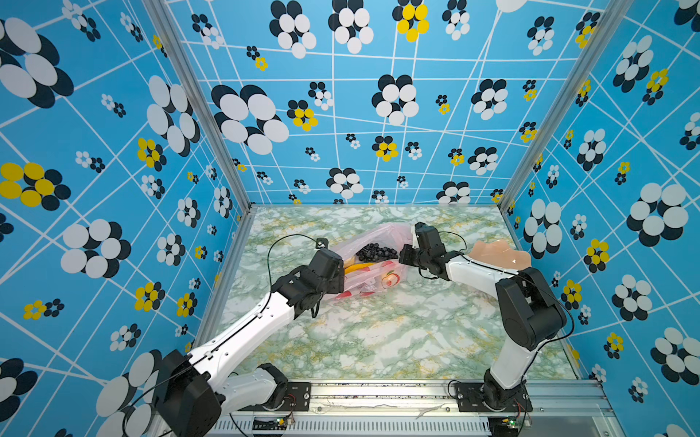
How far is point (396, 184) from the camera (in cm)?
118.5
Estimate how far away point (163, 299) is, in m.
0.756
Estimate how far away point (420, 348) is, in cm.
84.0
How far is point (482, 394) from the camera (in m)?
0.744
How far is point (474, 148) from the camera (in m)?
1.043
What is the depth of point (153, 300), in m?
0.719
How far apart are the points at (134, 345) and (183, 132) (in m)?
0.610
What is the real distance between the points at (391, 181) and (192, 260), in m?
0.815
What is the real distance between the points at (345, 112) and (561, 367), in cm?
105.7
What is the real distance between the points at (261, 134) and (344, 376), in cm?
87.2
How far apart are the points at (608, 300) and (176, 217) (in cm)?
126.7
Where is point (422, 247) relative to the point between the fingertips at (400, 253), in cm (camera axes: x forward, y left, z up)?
-18.6, -3.2, 3.5
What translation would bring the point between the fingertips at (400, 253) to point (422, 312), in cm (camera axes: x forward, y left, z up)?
-6.1, -6.2, -19.5
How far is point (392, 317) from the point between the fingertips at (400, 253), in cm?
22.4
